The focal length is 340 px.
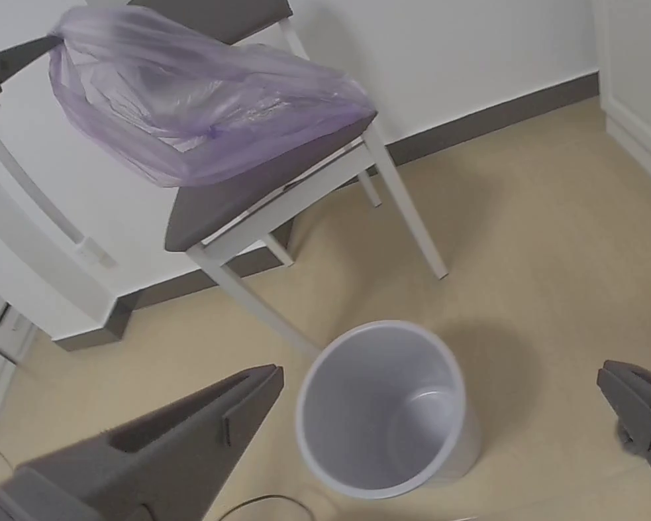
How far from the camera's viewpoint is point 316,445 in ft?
1.48

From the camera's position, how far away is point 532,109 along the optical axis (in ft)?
2.93

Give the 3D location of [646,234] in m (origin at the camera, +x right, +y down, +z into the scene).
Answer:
(0.656, -0.029, 0.506)

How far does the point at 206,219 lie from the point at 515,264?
60.5 centimetres

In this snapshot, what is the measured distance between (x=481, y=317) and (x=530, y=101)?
2.432 ft

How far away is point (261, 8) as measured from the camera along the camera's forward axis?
642 mm

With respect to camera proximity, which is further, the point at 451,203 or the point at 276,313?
the point at 451,203

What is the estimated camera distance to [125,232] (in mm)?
1097

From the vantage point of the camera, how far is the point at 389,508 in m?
0.54

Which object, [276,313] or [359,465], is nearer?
[359,465]

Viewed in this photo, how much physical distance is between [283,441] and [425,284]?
0.47 m

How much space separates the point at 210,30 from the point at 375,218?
0.66 meters

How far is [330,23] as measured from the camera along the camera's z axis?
81.0 cm

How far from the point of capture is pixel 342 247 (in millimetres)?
1012

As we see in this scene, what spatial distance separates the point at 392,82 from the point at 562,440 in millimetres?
972

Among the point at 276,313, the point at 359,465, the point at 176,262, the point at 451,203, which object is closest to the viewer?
the point at 359,465

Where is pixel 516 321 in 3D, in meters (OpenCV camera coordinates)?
(0.361, 0.130, 0.597)

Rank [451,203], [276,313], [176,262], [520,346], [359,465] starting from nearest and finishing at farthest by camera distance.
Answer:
[359,465]
[520,346]
[276,313]
[451,203]
[176,262]

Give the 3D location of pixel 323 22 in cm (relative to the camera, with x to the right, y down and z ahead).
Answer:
(-4.2, -63.3, 80.9)

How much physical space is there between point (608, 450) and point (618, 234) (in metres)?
0.45

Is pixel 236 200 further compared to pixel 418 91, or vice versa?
pixel 418 91

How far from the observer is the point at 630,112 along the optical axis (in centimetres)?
52.7

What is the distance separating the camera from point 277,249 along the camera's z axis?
3.417 ft
